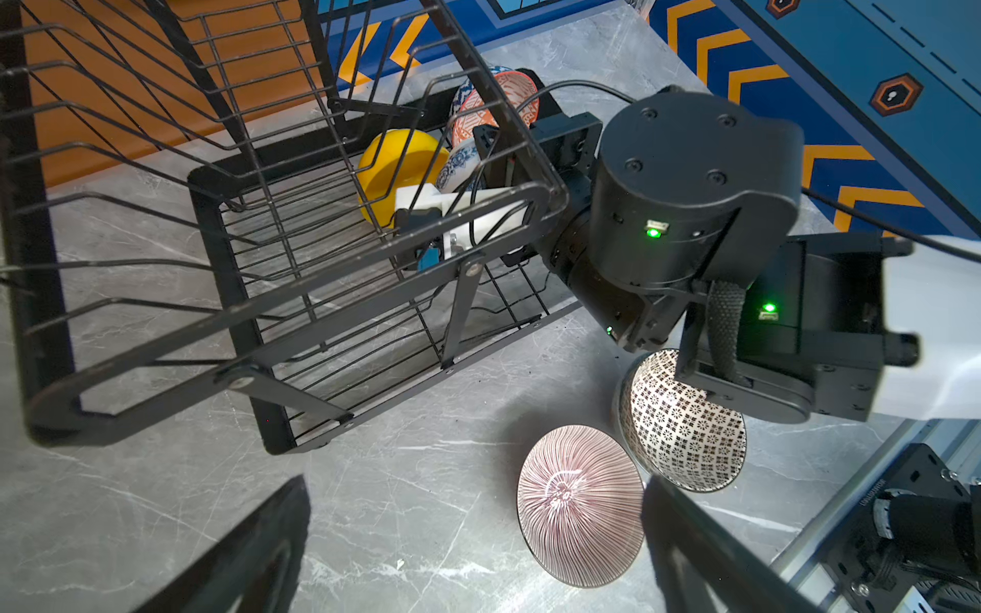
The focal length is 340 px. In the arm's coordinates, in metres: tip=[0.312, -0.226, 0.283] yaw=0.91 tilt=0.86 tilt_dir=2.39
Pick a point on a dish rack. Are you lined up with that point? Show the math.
Dish rack: pixel (141, 322)
Going straight down, the gripper lands at: (445, 465)
Gap right in the image ≈ -0.317 m
Gap up in the image ≈ 0.129 m
Image right, in the arm's axes = (cos(yaw), sin(yaw)) = (cos(0.91), sin(0.91)) = (0.614, 0.790)
Image up, in the arm's axes = (-sin(yaw), cos(yaw)) = (-0.790, 0.614)
Move = gap right × image right + gap up × image up = -0.317 × (0.614, 0.790) + 0.129 × (-0.790, 0.614) = (-0.297, -0.171) m
New position = tip + move = (0.312, -0.226) + (-0.297, -0.171) = (0.015, -0.397) m
Distance to move = √((-0.297)² + (-0.171)²) = 0.343 m
Lined up (within 0.02 m)? 0.343 ≥ 0.02, so no
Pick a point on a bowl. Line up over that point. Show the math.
Bowl: pixel (376, 175)
Going straight down, the gripper lands at: (445, 465)
Gap right in the image ≈ -0.075 m
Gap up in the image ≈ 0.233 m
Image right, in the arm's axes = (cos(yaw), sin(yaw)) = (cos(0.91), sin(0.91)) = (0.614, 0.790)
Image up, in the arm's axes = (-sin(yaw), cos(yaw)) = (-0.790, 0.614)
Move = gap right × image right + gap up × image up = -0.075 × (0.614, 0.790) + 0.233 × (-0.790, 0.614) = (-0.230, 0.084) m
New position = tip + move = (0.312, -0.226) + (-0.230, 0.084) = (0.082, -0.142) m
Distance to move = √((-0.230)² + 0.084²) = 0.245 m
Lined up before moving (within 0.02 m)? 0.245 ≥ 0.02, so no
